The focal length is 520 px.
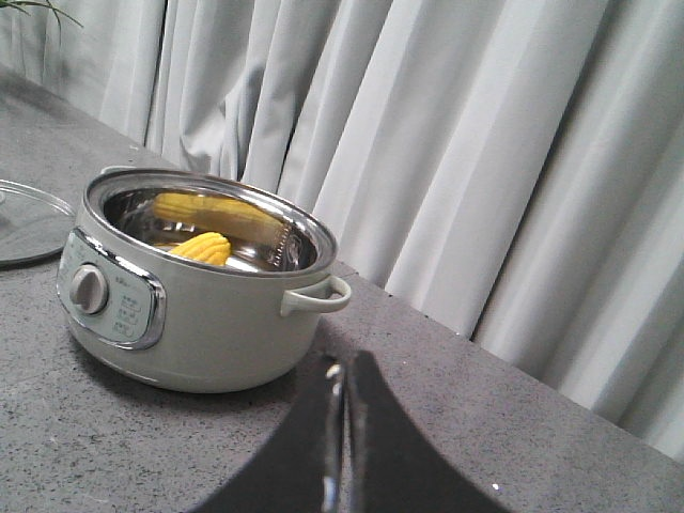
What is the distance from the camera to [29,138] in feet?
3.007

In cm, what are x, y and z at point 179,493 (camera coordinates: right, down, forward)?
(-11.7, 17.3, 36.9)

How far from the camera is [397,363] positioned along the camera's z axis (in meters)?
0.622

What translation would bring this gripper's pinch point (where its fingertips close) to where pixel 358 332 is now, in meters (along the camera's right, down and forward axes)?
(0.015, 0.078, 0.542)

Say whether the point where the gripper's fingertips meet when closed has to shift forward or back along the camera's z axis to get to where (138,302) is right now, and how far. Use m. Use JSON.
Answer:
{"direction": "forward", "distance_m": 0.282}

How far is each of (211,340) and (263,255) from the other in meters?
0.194

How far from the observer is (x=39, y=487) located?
33.8 cm

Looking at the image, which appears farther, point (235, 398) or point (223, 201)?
point (223, 201)

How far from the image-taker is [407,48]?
2.395ft

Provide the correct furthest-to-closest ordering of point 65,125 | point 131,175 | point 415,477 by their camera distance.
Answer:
point 65,125
point 131,175
point 415,477

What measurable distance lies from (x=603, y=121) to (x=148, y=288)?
544mm

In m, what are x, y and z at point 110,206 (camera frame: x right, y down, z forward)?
(-0.212, -0.035, 0.474)

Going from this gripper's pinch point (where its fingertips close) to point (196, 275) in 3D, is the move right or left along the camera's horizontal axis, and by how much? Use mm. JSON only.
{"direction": "left", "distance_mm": 114}

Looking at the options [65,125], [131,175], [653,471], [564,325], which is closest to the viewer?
[131,175]

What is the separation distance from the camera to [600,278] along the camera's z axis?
68.7cm

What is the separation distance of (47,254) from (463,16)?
60.1 cm

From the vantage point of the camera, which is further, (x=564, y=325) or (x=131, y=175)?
(x=564, y=325)

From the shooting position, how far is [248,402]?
0.475 meters

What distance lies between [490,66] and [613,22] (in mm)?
148

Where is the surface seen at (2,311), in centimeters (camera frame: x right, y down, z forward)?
(-31.2, 6.0, 47.9)

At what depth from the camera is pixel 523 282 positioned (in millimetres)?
707

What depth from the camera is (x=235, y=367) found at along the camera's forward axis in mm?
440

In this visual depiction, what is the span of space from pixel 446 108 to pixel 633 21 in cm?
24.5

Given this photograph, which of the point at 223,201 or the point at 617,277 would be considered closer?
the point at 223,201

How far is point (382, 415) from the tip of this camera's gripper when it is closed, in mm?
34

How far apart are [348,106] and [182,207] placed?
36.7 cm

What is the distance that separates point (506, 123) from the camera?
0.670 metres
